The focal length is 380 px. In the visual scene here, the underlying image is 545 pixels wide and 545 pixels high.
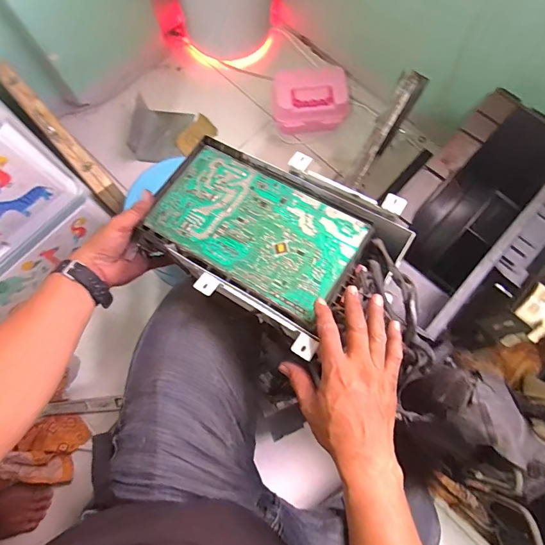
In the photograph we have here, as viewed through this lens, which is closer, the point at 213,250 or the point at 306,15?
the point at 213,250

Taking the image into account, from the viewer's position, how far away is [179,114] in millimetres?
988

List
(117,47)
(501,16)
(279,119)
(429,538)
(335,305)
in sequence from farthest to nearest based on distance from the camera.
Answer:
(117,47), (279,119), (501,16), (429,538), (335,305)

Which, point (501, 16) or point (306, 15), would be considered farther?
point (306, 15)

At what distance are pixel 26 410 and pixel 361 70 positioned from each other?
103.9 centimetres

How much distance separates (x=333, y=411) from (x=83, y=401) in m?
0.657

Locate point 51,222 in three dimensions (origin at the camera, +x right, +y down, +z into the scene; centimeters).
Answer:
(-38.4, -8.6, 65.7)

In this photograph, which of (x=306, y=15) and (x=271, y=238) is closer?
(x=271, y=238)

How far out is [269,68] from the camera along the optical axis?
999mm

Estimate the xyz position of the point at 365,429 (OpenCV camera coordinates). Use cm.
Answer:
(8.7, 14.7, 35.3)

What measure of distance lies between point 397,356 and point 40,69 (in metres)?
1.020

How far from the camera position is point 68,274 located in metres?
0.468

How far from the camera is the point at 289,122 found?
0.901m

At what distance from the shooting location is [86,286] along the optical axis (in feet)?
1.574

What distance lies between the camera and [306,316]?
45.0cm

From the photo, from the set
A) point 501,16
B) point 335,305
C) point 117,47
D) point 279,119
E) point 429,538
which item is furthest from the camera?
point 117,47

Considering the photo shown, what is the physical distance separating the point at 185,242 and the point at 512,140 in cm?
71.8

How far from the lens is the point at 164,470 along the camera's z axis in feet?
1.516

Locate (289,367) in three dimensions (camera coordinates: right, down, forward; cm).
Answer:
(1.9, 10.7, 42.7)

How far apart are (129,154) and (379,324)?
32.72 inches

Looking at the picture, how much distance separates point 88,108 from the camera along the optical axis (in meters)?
0.993

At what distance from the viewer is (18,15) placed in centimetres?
82.1

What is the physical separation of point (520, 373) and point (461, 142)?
0.507 m
